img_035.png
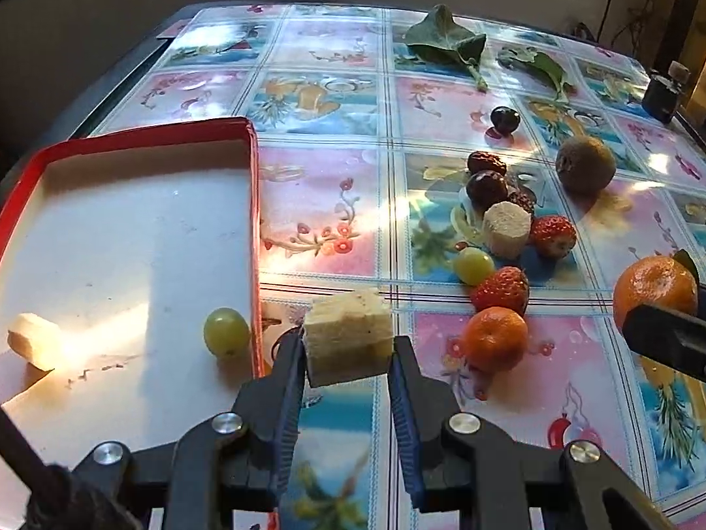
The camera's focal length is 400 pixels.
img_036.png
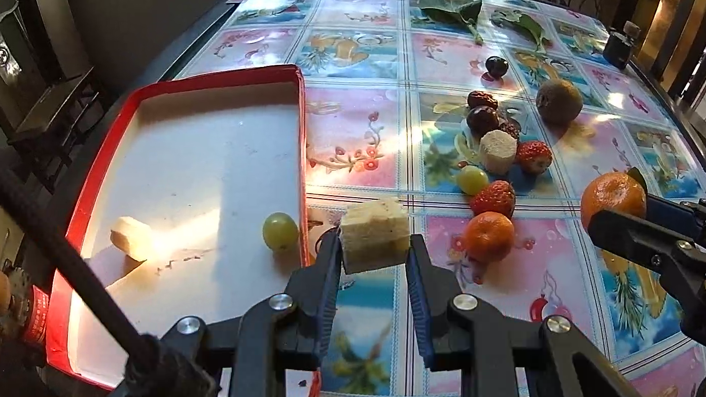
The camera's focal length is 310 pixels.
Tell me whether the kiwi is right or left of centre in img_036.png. right
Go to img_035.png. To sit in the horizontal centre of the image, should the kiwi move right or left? left
